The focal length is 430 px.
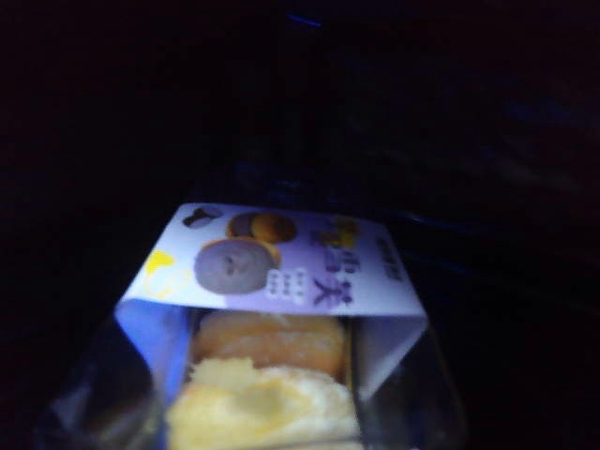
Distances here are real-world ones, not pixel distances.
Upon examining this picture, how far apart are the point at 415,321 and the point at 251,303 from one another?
0.111 ft

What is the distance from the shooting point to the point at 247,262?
9.3cm

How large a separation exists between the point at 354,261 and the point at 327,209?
0.025 metres

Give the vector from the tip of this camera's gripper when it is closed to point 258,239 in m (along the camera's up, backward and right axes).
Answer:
(0.033, -0.005, -0.002)

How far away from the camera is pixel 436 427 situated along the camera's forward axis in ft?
0.254

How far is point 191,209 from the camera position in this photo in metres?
0.111

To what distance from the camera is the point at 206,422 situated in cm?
8.1

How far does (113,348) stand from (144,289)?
0.013m

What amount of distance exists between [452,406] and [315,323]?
0.097 ft

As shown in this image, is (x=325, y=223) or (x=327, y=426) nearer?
(x=327, y=426)

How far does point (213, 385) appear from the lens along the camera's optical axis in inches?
3.33

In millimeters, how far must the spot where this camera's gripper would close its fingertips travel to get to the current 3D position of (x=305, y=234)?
37

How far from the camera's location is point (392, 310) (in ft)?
0.287

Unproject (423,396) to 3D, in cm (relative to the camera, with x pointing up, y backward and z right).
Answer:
(-3.3, -8.1, 2.2)

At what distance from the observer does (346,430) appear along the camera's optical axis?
0.264 ft

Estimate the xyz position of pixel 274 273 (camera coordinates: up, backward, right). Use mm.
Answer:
(-11, -92, -7)

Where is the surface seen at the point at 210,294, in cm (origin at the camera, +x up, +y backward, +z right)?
(-1.4, -8.6, -1.9)

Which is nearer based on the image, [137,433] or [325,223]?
[137,433]

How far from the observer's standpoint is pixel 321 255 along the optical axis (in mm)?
99

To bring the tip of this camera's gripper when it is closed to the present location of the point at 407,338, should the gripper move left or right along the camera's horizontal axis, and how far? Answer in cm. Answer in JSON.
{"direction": "right", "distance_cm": 3.0}

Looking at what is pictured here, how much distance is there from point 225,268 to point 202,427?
31mm

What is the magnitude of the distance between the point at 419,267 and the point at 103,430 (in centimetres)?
25.6

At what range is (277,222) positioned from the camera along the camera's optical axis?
108 mm
